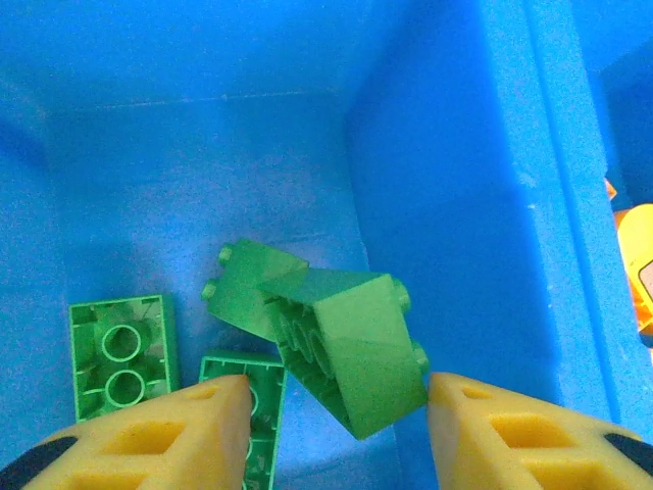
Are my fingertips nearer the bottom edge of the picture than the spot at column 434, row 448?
no

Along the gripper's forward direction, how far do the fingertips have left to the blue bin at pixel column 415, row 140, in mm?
51

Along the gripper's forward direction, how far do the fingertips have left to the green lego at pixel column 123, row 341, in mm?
47

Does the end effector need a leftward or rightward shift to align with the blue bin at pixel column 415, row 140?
right

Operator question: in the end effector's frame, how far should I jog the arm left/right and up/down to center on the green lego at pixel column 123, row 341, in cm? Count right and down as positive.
-7.8, 2.3

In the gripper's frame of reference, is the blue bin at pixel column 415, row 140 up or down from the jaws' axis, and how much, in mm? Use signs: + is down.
-49

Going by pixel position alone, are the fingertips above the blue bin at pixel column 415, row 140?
no

